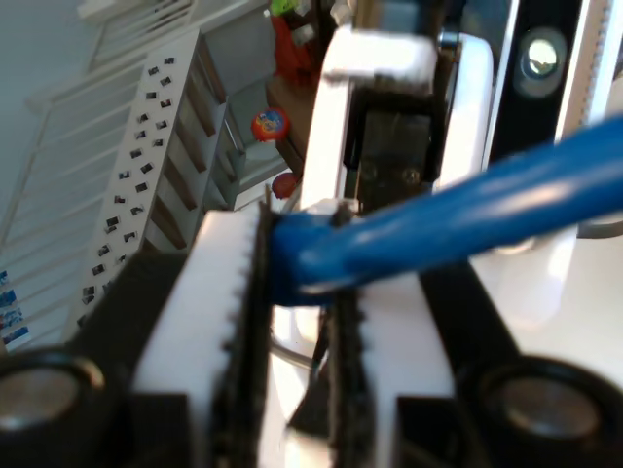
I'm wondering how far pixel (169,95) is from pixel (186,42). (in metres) Approximately 0.31 meters
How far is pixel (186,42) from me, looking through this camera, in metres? Approximately 3.19 meters
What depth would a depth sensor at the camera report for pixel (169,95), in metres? Approximately 3.14 meters
